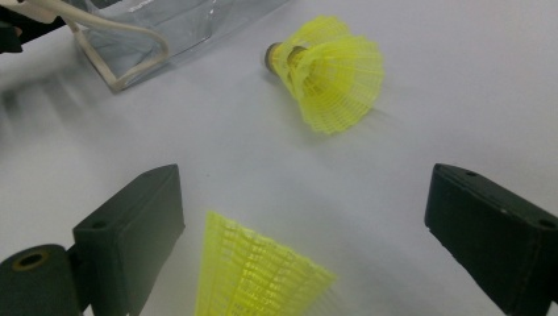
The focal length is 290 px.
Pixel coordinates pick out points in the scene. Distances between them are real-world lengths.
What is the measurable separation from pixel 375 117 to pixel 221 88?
139 mm

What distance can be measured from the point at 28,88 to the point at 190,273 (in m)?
0.338

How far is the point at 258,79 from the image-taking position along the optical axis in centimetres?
26.0

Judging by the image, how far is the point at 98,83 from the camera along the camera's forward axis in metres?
0.313

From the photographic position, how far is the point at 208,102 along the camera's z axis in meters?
0.255

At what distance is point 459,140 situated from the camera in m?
0.181

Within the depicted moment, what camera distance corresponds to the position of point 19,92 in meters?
0.337

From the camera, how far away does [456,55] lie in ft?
0.749

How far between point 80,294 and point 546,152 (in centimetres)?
22.6

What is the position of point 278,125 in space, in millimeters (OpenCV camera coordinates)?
(0, -24, 220)

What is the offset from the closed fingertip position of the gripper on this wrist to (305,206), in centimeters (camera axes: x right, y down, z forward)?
(0.8, 2.3, 6.1)

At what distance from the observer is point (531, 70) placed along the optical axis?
0.204 meters

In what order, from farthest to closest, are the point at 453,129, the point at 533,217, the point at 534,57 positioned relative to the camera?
the point at 534,57, the point at 453,129, the point at 533,217

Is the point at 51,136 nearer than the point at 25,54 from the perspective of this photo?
Yes

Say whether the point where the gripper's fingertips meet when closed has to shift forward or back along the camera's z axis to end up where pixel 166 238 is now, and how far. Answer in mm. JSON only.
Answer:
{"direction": "back", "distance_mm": 29}

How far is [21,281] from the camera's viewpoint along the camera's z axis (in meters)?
0.049

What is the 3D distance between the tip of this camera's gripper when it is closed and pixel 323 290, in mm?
68

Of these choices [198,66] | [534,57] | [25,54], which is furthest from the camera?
[25,54]

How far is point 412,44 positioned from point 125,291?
0.891 ft

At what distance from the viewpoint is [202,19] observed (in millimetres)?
356

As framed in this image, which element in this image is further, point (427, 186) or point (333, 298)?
point (427, 186)

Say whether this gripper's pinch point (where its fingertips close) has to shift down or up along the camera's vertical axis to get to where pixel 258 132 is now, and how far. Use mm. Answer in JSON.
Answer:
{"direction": "up", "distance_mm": 26}

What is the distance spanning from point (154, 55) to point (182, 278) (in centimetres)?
24.0

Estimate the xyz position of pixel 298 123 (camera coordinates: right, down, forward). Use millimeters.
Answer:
(15, -26, 218)

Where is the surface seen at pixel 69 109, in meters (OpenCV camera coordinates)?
(-0.216, -0.049, 0.292)

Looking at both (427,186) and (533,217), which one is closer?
(533,217)

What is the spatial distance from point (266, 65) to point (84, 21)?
14.4 centimetres
